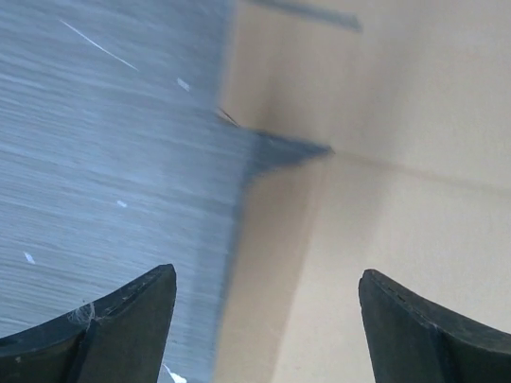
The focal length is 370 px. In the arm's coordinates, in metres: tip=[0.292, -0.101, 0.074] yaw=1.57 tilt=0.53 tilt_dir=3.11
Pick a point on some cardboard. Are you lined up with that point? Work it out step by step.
Cardboard: at (440, 191)
Where the gripper would land: (263, 220)
Gap right in the image: about 0.095 m
Gap up in the image: about 0.018 m
Image right, in the arm's axes = (cos(yaw), sin(yaw)) = (cos(1.57), sin(1.57)) = (0.001, 1.000)
Image up, in the arm's axes = (-sin(yaw), cos(yaw)) = (-1.000, 0.001)
Move = gap right * image right + gap up * image up = 0.095 * (0.001, 1.000) + 0.018 * (-1.000, 0.001) = (-0.018, 0.095) m
Goal = tip + move = (0.292, -0.101) + (-0.018, 0.095) = (0.274, -0.006) m
Length of the move = sqrt((-0.018)^2 + 0.095^2) = 0.097 m
Lined up (within 0.02 m)? 0.097 >= 0.02, so no
